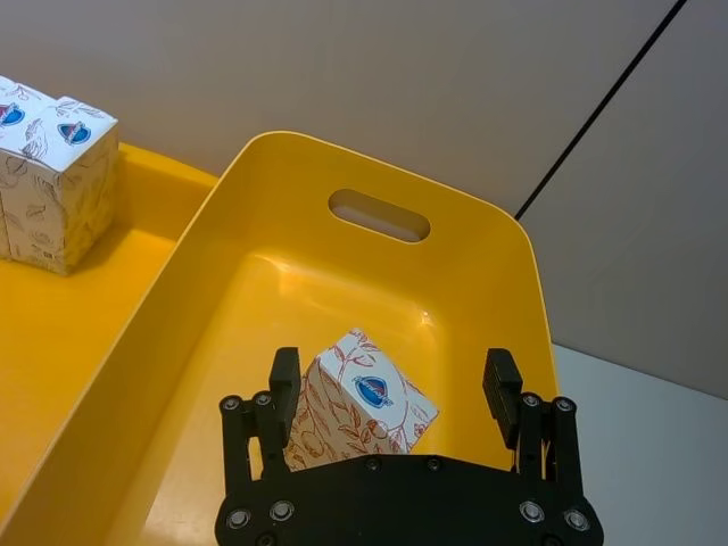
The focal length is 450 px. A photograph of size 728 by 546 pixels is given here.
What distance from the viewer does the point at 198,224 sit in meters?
0.232

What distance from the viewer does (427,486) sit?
4.47 inches

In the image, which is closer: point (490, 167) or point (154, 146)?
point (490, 167)

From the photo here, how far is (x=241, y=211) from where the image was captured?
31.4cm

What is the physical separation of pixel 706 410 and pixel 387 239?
0.370 metres

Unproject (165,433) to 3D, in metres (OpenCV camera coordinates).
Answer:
(-0.120, 0.096, 0.265)

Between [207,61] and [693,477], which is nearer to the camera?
[207,61]

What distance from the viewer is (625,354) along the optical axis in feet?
1.395

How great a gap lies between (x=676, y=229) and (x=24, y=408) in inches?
17.18

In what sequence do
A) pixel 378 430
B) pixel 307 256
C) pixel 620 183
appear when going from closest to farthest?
pixel 378 430
pixel 620 183
pixel 307 256

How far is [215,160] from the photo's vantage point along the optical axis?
1.084ft

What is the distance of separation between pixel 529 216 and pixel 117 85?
0.301 meters

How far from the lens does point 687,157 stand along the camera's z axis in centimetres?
27.8

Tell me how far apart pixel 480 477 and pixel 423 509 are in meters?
0.018

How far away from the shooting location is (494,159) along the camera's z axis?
0.301 meters

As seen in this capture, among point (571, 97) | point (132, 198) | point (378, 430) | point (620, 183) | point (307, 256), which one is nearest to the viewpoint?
point (378, 430)

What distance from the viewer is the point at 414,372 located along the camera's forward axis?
0.358 meters

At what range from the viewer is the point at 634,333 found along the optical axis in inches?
15.85

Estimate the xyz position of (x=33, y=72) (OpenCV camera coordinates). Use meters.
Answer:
(-0.225, -0.136, 0.299)

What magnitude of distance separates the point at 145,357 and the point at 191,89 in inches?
7.16

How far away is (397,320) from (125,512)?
23.1 cm

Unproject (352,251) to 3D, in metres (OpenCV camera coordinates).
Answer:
(-0.012, -0.017, 0.368)
